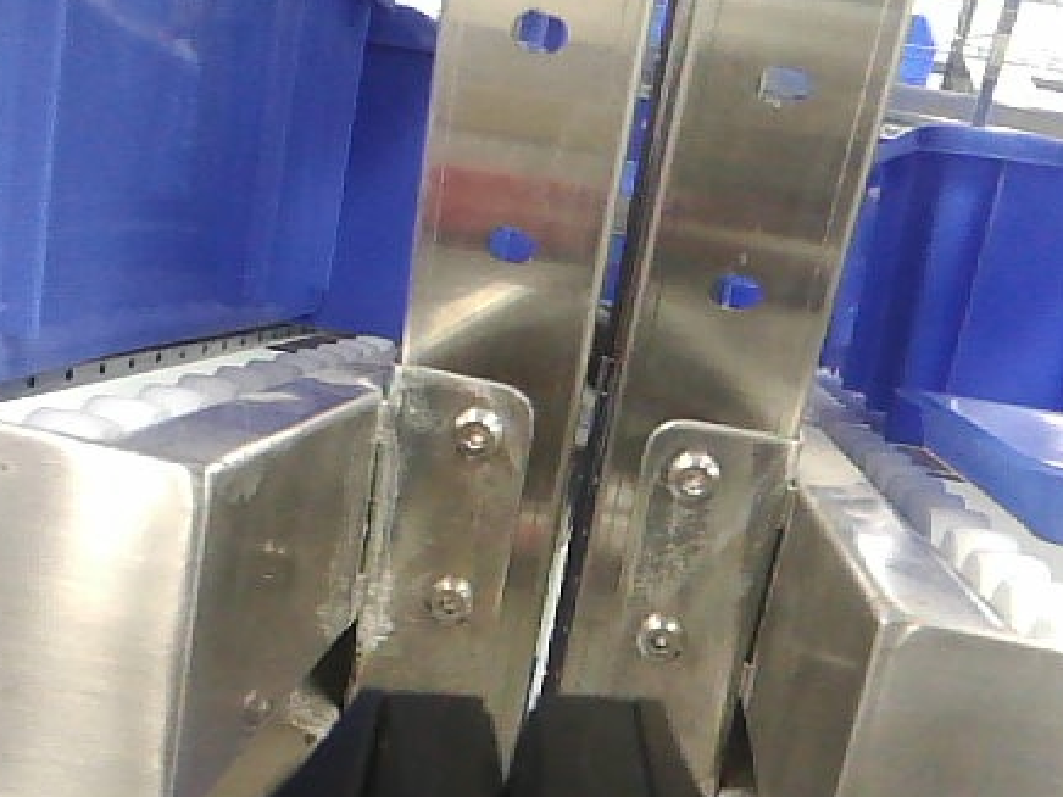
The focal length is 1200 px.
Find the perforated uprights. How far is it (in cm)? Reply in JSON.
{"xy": [705, 281], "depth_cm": 29.5}
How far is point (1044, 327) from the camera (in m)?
0.638
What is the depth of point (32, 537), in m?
0.197
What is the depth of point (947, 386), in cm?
65.2
